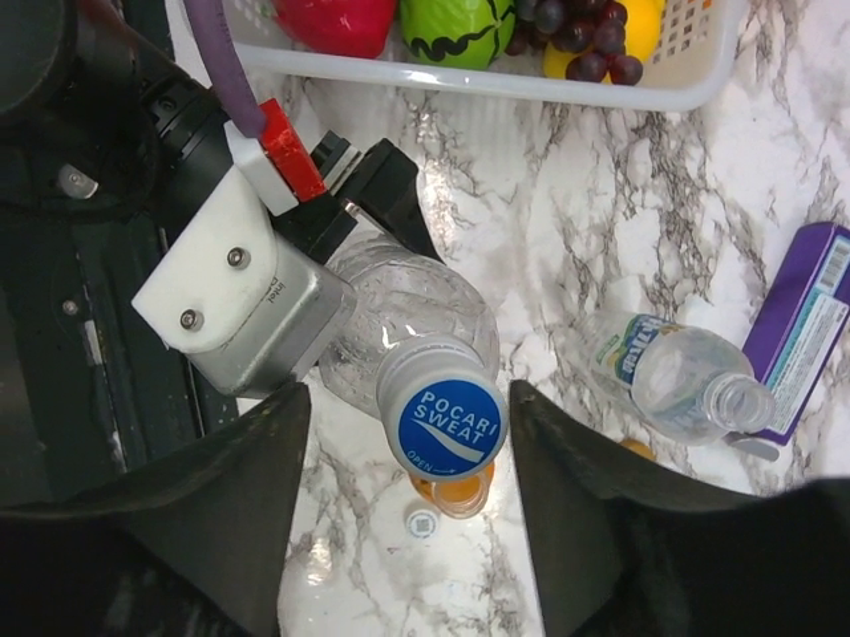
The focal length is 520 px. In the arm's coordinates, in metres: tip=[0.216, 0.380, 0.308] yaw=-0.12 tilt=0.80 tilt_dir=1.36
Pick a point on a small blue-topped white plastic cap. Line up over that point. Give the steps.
Small blue-topped white plastic cap: pixel (441, 405)
Where the gripper would land: (407, 390)
Offset right in the image ≈ 0.007 m
Offset up in the image ≈ 0.003 m
Image right, in the arm's axes = (cos(yaw), sin(yaw)) = (cos(-0.12), sin(-0.12)) = (0.993, -0.120)
Image up, in the arm's axes = (-sin(yaw), cos(yaw)) = (0.120, 0.993)
Move = offset right · image right + offset up · image up = 0.007 · (0.993, -0.120) + 0.003 · (0.120, 0.993) = (0.007, 0.002) m
Target = tip + move = (0.216, 0.380) + (0.007, 0.002) = (0.223, 0.382) m
Length of the move = √(0.007² + 0.002²) = 0.007 m
Already lined up (within 0.02 m)? 0.007 < 0.02, so yes
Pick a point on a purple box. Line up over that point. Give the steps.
Purple box: pixel (801, 321)
Where the gripper would land: (407, 390)
Offset right in the image ≈ 0.340 m
Offset up in the image ≈ -0.006 m (measured parallel to the ground, though from here the point appears above the landing spot)
Image right, in the arm's axes = (cos(yaw), sin(yaw)) = (cos(-0.12), sin(-0.12)) = (0.993, -0.120)
Image up, in the arm's axes = (-sin(yaw), cos(yaw)) = (0.120, 0.993)
Move = offset right · image right + offset up · image up = 0.340 · (0.993, -0.120) + (-0.006) · (0.120, 0.993) = (0.337, -0.047) m
Target = tip + move = (0.216, 0.380) + (0.337, -0.047) = (0.553, 0.333) m
Length of the move = √(0.337² + (-0.047)²) = 0.340 m
Already lined up (within 0.02 m)? 0.340 ≥ 0.02, so no
